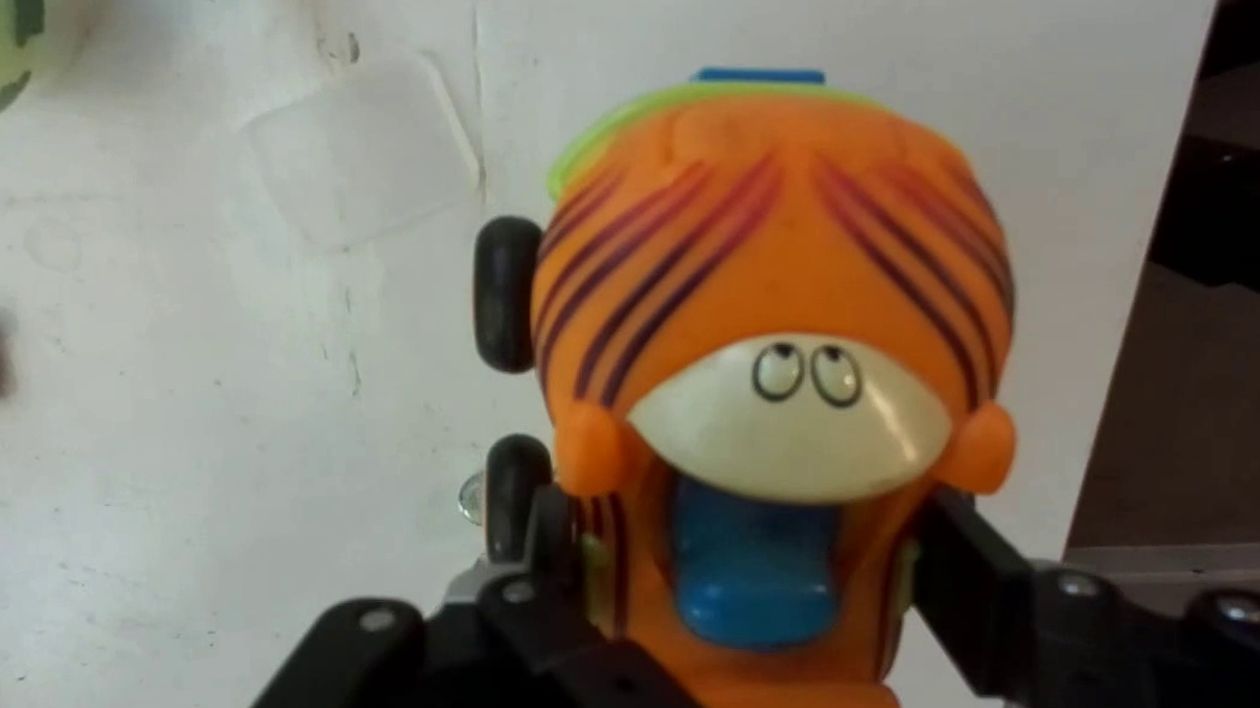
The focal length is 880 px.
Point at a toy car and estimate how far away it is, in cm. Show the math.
Pixel: (750, 308)
Edge pixels: (545, 397), (993, 397)
Size in pixels = 993 - 545 = 448 px
True size ≈ 6.7 cm
Depth = focal length × true size / size in pixels = 880 × 6.7 / 448 = 13.2 cm
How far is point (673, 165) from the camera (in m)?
0.125
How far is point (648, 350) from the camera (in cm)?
12.3
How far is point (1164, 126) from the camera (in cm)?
22.6
